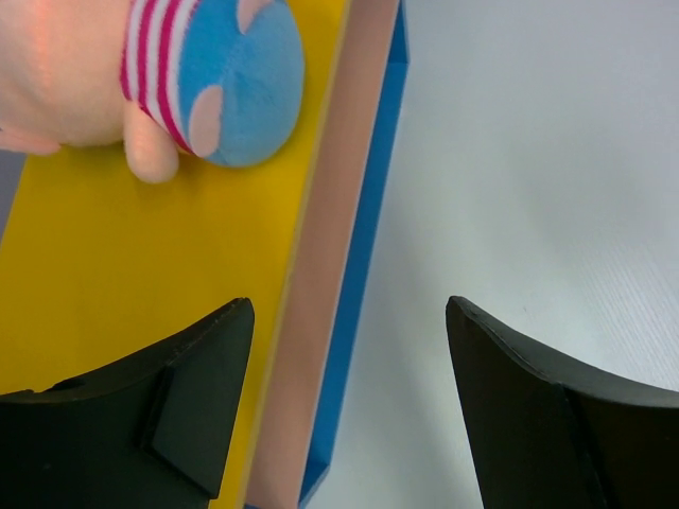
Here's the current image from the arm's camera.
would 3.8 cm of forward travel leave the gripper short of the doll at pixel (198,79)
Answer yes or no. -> Yes
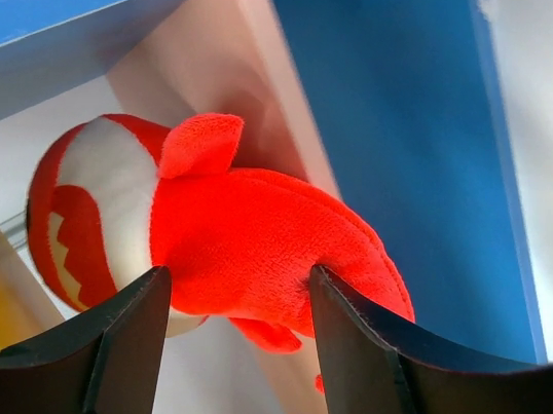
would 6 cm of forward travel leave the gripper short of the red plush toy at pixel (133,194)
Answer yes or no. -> No
